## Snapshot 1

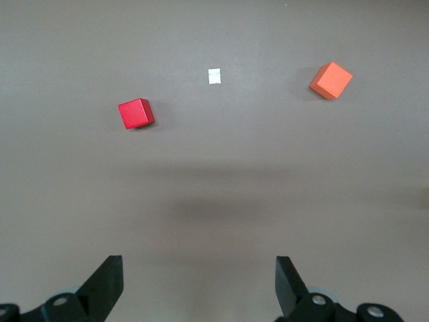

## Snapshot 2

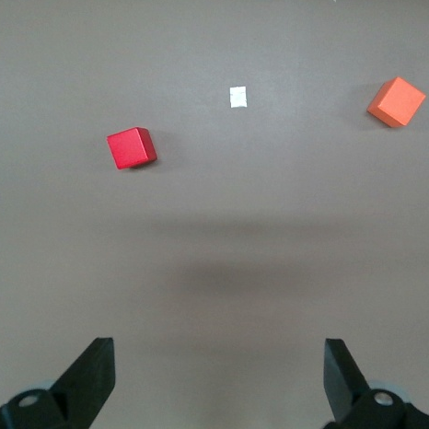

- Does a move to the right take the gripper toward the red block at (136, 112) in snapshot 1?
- No.
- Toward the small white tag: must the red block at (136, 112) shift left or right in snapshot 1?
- Right.
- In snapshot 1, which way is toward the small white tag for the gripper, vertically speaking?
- Up.
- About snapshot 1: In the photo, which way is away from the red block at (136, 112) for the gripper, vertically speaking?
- Down.
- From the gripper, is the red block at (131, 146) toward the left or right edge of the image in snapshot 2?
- Left.
